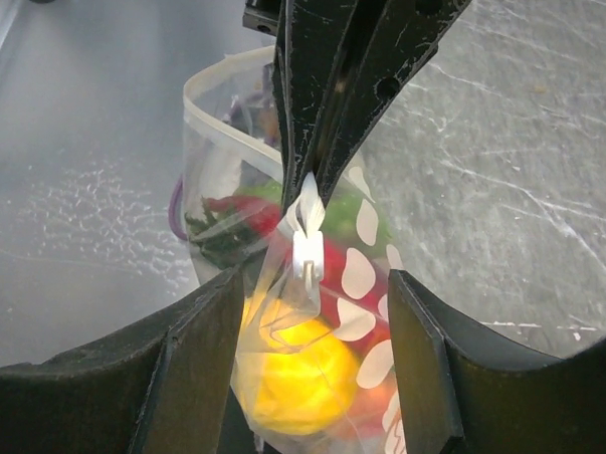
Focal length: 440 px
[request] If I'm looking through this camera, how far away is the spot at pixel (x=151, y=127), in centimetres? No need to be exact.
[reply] I'd say 58 centimetres.
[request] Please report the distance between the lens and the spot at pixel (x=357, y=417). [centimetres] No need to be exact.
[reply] 24 centimetres.
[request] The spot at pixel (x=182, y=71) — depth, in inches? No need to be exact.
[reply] Approximately 24 inches.
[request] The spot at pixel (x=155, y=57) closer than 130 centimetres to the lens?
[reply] yes
